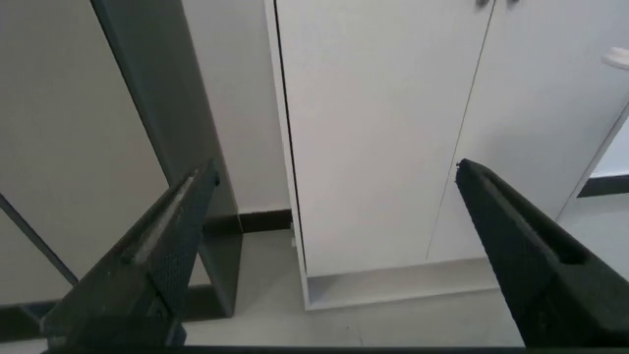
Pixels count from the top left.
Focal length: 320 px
[request] How much farther from the camera is the pale floor at pixel <394, 315> than the surface at <537, 42> in centimetres?
[reply] 27 cm
[request] How much farther from the camera is the surface at <228, 321> than the surface at <550, 192> in centimetres?
[reply] 10 cm
[request] How much farther from the camera is the surface at <381, 190> than the surface at <325, 66> in centimetres?
[reply] 14 cm
